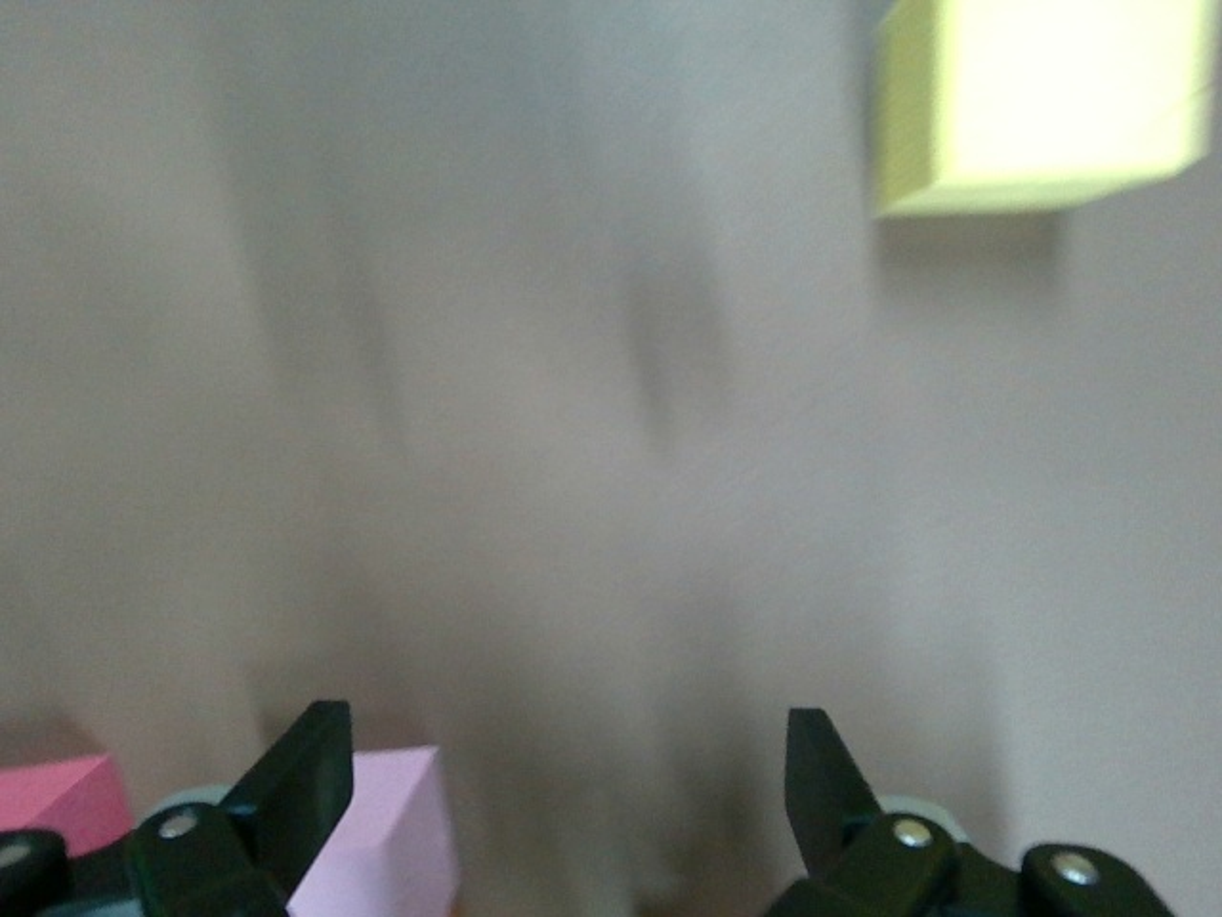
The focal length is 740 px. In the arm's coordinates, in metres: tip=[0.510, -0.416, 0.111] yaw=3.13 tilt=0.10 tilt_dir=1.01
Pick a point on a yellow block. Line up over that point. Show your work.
Yellow block: pixel (1016, 104)
Where the gripper would land: (606, 577)
Error right in the image: about 0.112 m
Error up in the image: about 0.147 m
Image right, in the arm's axes = (cos(yaw), sin(yaw)) = (cos(3.13), sin(3.13)) = (-1.000, 0.012)
Image up, in the arm's axes = (-sin(yaw), cos(yaw)) = (-0.012, -1.000)
Move = error right * image right + error up * image up = 0.112 * (-1.000, 0.012) + 0.147 * (-0.012, -1.000) = (-0.114, -0.146) m
New position = tip + move = (0.510, -0.416) + (-0.114, -0.146) = (0.396, -0.562) m
Length of the move = sqrt((-0.114)^2 + (-0.146)^2) = 0.185 m
Lined up before moving (within 0.02 m)? 0.185 >= 0.02, so no
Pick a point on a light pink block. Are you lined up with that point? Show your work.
Light pink block: pixel (388, 864)
Where the gripper would land: (606, 577)
Error right in the image: about -0.070 m
Error up in the image: about -0.081 m
Image right, in the arm's axes = (cos(yaw), sin(yaw)) = (cos(3.13), sin(3.13)) = (-1.000, 0.012)
Image up, in the arm's axes = (-sin(yaw), cos(yaw)) = (-0.012, -1.000)
Move = error right * image right + error up * image up = -0.070 * (-1.000, 0.012) + (-0.081) * (-0.012, -1.000) = (0.071, 0.080) m
New position = tip + move = (0.510, -0.416) + (0.071, 0.080) = (0.581, -0.336) m
Length of the move = sqrt(0.071^2 + 0.080^2) = 0.107 m
Lined up (within 0.02 m)? 0.107 >= 0.02, so no
